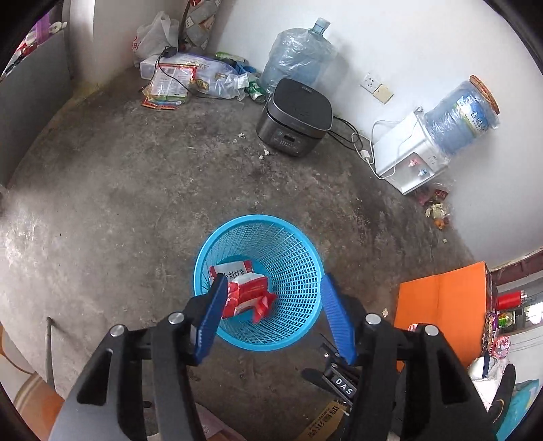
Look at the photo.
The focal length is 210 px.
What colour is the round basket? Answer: The round basket is blue.
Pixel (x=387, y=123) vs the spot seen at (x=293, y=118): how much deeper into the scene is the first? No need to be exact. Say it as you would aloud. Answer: thirty-five centimetres
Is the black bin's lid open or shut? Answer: The black bin's lid is shut.
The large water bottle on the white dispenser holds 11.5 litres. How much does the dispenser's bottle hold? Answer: 11.5 litres
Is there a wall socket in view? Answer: Yes, there is a white socket on the wall.
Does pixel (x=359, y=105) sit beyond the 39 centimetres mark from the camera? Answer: yep
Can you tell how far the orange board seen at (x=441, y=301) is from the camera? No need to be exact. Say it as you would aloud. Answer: fifty-five centimetres
